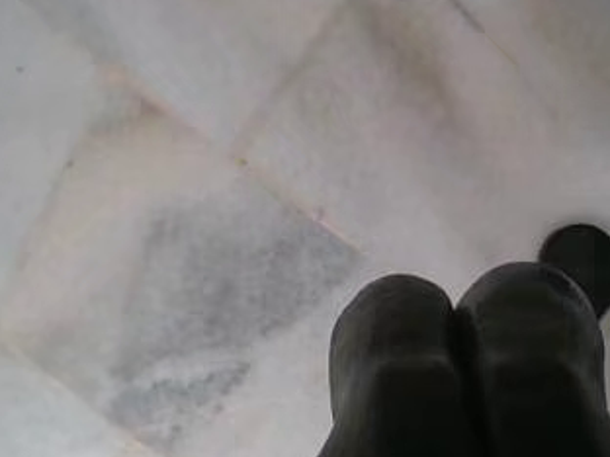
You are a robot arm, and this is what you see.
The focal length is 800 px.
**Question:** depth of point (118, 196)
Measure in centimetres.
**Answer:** It's roughly 65.4cm from the lens.

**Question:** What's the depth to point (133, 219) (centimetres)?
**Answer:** 65.3cm or so.

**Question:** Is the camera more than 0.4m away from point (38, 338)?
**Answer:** yes

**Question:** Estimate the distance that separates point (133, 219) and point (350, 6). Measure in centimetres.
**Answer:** Just about 23.7cm.

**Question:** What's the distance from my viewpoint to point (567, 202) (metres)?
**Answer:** Around 0.576m.

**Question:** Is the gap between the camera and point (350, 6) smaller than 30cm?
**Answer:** no

